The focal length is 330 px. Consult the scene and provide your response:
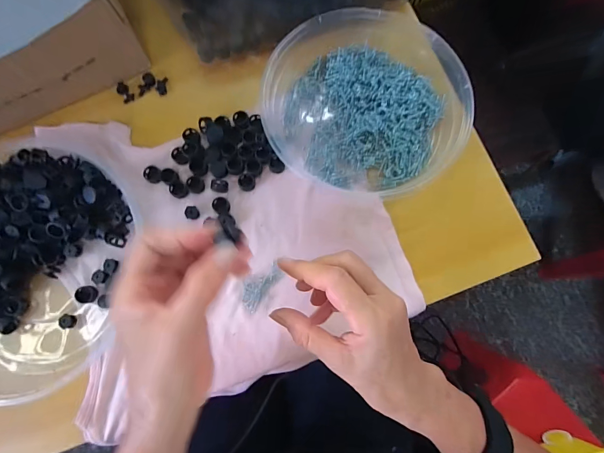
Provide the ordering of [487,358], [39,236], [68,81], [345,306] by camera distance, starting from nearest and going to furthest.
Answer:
1. [345,306]
2. [39,236]
3. [68,81]
4. [487,358]

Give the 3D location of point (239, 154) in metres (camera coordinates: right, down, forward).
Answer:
(-0.065, -0.075, 0.348)

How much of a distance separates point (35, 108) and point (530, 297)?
3.448ft

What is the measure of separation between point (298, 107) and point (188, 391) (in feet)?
0.949

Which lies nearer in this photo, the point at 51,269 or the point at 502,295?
the point at 51,269

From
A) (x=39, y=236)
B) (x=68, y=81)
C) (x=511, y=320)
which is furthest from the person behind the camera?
(x=511, y=320)

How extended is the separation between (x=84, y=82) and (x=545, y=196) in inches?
40.97

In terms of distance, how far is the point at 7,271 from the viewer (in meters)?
0.309

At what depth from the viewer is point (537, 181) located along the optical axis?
2.931ft

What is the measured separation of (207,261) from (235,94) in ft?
0.840

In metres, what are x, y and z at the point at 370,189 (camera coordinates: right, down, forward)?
(0.072, -0.038, 0.343)

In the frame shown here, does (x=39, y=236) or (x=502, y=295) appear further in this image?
(x=502, y=295)

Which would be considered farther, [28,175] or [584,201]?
[584,201]

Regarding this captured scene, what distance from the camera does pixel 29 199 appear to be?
30.4 cm

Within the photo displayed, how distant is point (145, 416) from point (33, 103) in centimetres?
33.3

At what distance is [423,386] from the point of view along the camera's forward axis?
0.780 feet

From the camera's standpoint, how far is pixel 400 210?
34.0 cm

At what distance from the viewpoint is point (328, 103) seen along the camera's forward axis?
0.356m

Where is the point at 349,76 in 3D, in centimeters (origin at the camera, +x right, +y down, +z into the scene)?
(5.1, -15.8, 35.4)

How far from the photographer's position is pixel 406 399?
0.749 feet

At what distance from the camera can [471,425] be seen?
244 mm

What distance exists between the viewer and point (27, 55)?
294mm

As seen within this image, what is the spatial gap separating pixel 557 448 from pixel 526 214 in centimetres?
59.4
